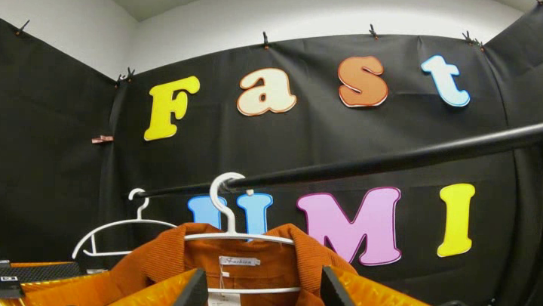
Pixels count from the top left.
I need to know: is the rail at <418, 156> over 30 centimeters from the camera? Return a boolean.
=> False
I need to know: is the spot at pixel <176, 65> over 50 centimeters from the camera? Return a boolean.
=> True
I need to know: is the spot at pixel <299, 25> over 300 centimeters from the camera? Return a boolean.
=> False
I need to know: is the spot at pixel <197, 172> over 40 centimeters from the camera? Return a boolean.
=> True
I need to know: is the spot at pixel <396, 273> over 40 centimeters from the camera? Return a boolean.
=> True
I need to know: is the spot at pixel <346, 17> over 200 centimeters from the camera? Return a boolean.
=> False
